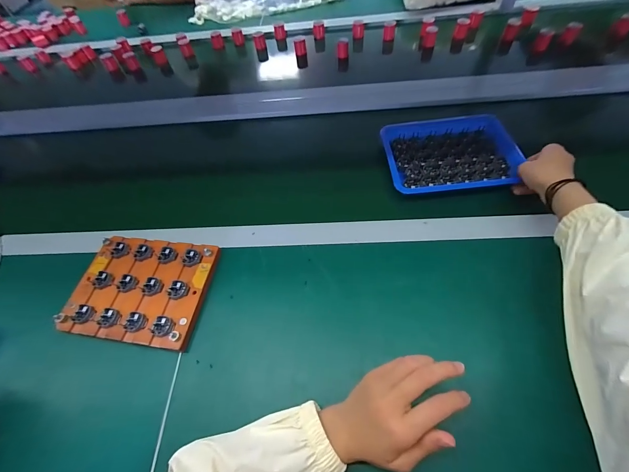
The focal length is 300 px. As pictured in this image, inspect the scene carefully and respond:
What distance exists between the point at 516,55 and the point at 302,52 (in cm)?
65.3

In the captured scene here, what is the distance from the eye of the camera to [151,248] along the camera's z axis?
451mm

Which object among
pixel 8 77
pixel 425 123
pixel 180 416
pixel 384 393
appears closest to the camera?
pixel 384 393

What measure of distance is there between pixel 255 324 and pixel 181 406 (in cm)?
12.2

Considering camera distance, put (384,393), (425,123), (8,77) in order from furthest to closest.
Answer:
(8,77)
(425,123)
(384,393)

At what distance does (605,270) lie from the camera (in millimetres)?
280

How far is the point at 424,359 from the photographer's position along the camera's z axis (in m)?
0.277

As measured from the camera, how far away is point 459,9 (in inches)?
31.23

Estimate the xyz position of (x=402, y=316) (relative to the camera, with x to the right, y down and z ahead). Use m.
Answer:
(0.117, 0.108, 0.395)

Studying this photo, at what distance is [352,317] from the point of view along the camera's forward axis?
39.5cm

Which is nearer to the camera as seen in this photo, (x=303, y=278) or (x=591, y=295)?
(x=591, y=295)

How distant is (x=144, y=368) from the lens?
0.369 m

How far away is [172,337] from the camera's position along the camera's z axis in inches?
14.42

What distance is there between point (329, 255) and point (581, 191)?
12.50 inches

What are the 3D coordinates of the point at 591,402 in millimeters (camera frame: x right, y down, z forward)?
(258, 155, 277)

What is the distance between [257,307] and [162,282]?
13.9 centimetres

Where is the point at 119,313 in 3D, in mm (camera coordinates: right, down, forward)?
(-261, 104, 398)

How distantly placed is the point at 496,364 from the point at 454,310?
7.4 centimetres

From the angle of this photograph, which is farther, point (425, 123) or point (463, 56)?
point (463, 56)

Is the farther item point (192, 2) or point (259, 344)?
point (192, 2)

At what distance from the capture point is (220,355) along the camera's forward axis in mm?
379

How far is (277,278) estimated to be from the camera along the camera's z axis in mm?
421

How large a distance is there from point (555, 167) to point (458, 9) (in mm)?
649
